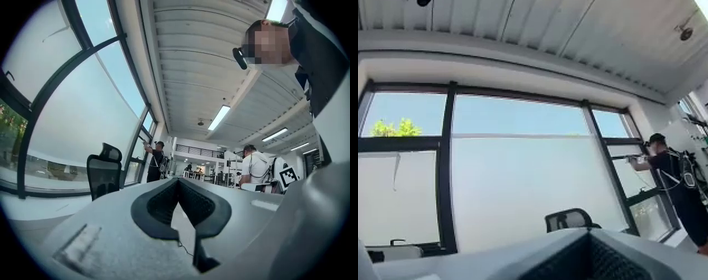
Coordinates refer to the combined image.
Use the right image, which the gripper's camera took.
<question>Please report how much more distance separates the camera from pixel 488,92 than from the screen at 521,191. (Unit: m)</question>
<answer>Around 0.40 m deeper.</answer>
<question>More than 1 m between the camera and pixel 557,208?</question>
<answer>yes</answer>
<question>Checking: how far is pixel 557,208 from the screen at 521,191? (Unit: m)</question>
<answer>About 0.36 m, straight-line.</answer>
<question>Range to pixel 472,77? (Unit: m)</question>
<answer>Depth: 1.73 m.</answer>
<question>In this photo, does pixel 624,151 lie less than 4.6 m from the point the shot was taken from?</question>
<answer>yes</answer>
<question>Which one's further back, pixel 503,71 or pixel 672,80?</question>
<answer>I'd go with pixel 672,80.</answer>
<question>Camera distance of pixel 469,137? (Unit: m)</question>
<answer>Estimated at 1.58 m.</answer>
